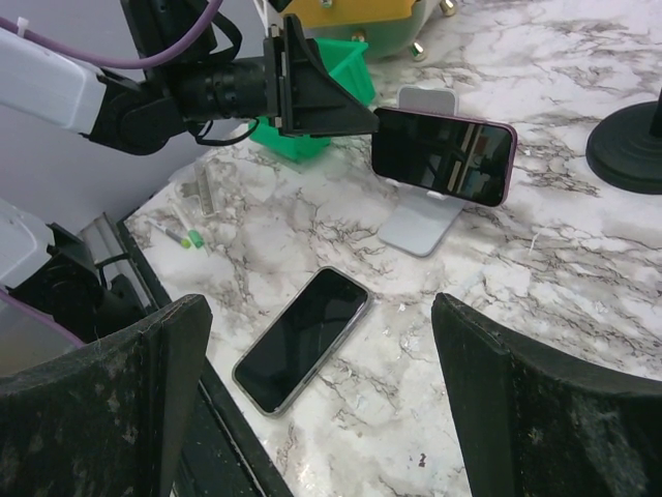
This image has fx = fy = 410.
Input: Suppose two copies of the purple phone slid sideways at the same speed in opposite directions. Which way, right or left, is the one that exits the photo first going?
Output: right
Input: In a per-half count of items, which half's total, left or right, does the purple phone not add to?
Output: left
